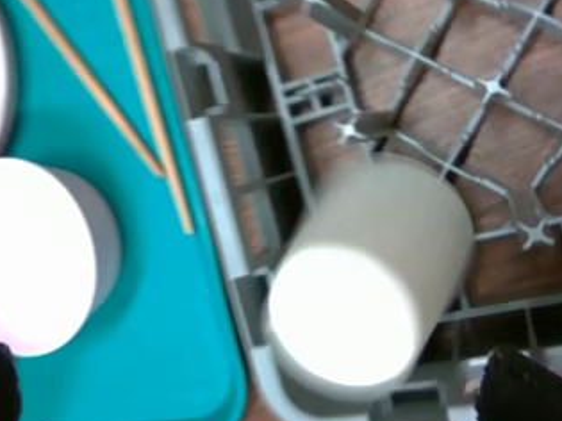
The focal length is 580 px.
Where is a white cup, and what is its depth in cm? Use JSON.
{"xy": [371, 268], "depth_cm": 20.0}
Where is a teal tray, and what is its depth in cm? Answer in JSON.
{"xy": [138, 391], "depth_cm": 37.8}
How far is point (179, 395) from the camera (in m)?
0.366
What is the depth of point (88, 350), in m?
0.390
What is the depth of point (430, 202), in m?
0.250
